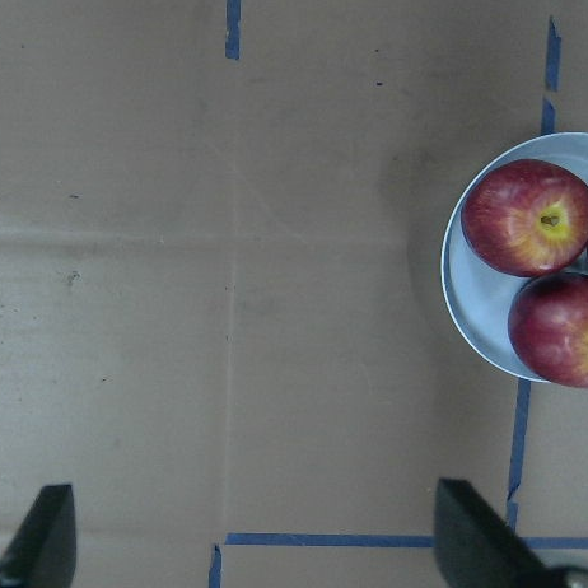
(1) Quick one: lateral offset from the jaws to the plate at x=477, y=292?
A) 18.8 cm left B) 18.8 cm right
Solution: B) 18.8 cm right
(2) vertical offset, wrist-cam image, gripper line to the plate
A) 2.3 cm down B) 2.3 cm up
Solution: B) 2.3 cm up
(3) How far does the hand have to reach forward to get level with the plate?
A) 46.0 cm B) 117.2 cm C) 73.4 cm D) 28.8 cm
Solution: D) 28.8 cm
